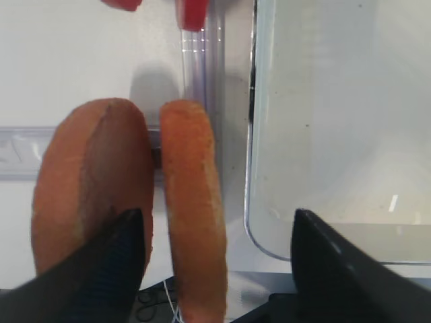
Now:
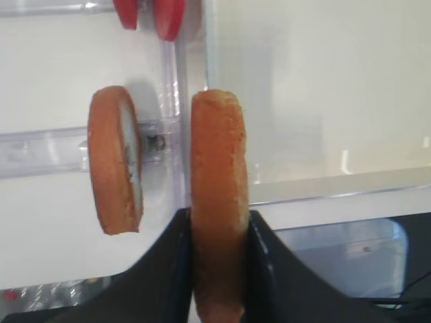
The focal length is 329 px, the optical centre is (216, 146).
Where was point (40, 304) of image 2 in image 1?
hidden
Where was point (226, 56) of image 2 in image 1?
[287, 42]
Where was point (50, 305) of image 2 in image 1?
hidden
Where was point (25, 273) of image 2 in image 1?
[21, 279]
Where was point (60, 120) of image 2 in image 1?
[48, 116]
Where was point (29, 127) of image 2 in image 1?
[11, 122]
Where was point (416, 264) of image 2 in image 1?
out of view
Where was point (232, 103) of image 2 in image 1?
moved
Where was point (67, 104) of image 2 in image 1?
[56, 96]
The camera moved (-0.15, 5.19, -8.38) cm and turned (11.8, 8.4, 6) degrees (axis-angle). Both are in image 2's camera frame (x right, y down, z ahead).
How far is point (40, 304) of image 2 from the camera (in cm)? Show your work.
Match in image 1: hidden, so can't triangulate
Depth by eye ≈ 29.0 cm
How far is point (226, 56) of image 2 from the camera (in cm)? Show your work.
Match in image 1: (287, 42)
Lens distortion: small
With the camera's turn undone = (287, 42) rotated by (-11.8, -8.4, -6) degrees = (229, 110)
Shift in y = 110 - 56 = 54 px
Pixels from centre = 110 - 146 = -36 px
Depth = (focal length × move down - pixels from centre × move ahead) / shift = (329 × 5.19 - (-36) × (-8.38)) / 54 = (1707.51 - 301.68) / 54 = 1405.83 / 54 = 26.0 cm
